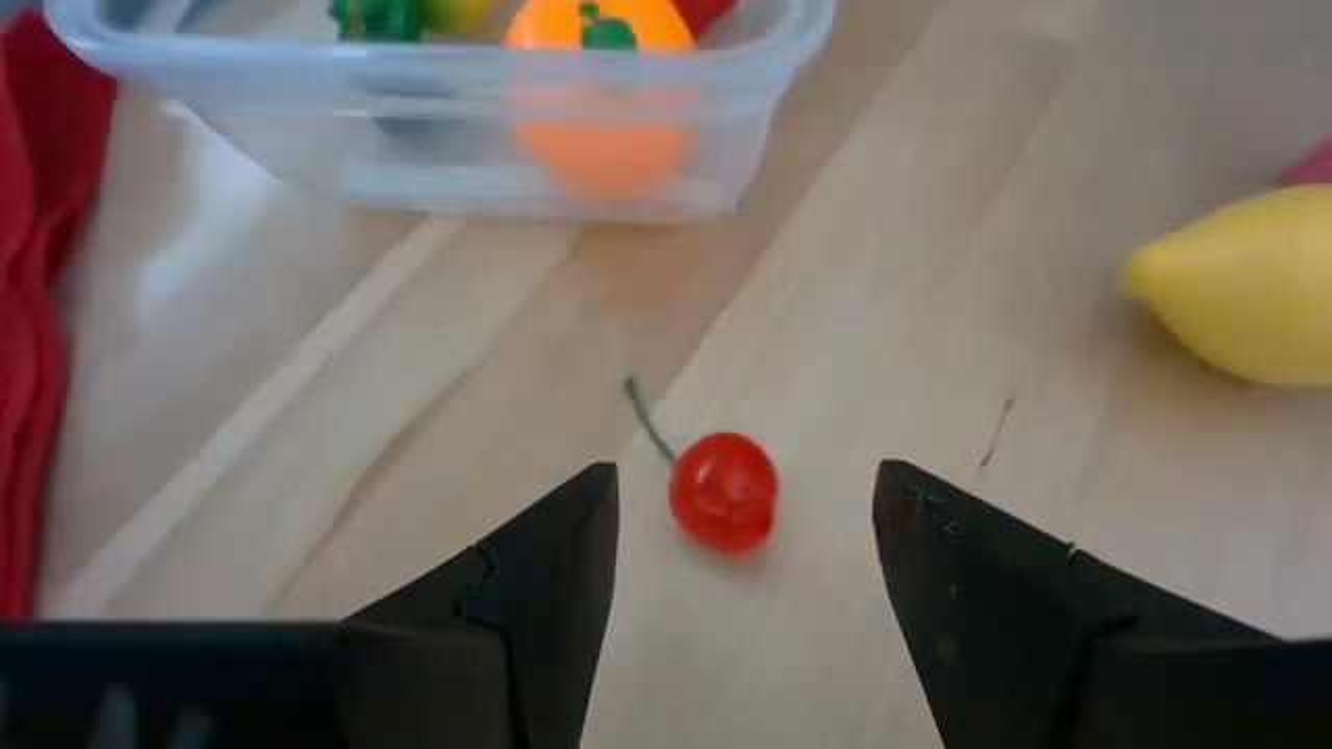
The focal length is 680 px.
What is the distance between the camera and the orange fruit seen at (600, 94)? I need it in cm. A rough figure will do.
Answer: 13 centimeters
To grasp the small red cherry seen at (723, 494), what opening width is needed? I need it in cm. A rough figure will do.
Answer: 2 centimeters
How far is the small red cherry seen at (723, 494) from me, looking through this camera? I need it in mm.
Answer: 137 millimeters
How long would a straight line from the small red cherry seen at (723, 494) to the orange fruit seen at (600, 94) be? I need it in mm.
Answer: 81 millimeters
